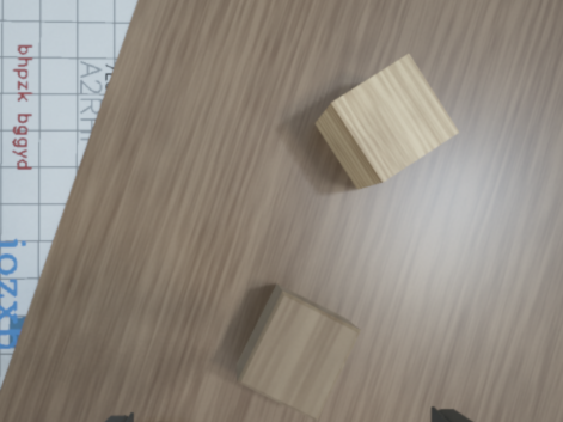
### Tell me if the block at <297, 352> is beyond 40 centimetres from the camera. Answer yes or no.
no

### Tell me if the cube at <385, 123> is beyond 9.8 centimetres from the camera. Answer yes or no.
yes

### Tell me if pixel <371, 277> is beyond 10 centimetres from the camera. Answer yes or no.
yes

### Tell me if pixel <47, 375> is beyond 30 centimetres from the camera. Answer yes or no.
no

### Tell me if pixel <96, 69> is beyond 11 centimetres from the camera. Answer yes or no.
yes

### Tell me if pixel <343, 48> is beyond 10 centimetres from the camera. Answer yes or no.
yes

